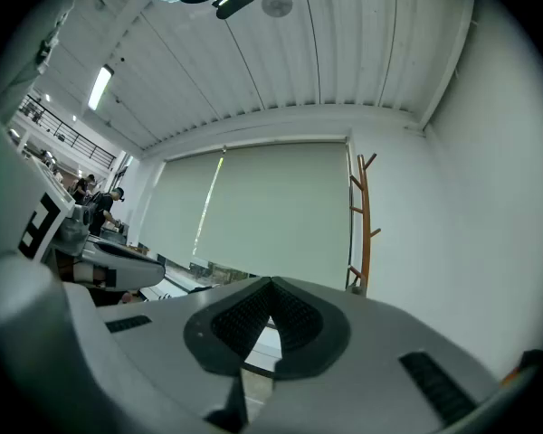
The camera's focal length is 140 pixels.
(1) Tell me by how much the point at (205,186) is farther from the camera than the point at (290,260). Give it in meters. Number only.
Solution: 0.57
(2) depth from camera for the point at (392,237)
Give it in meters. Number only.
Solution: 0.88
(3) What is the distance between the camera and the point at (372,273) in meters? Number only.
Solution: 0.86
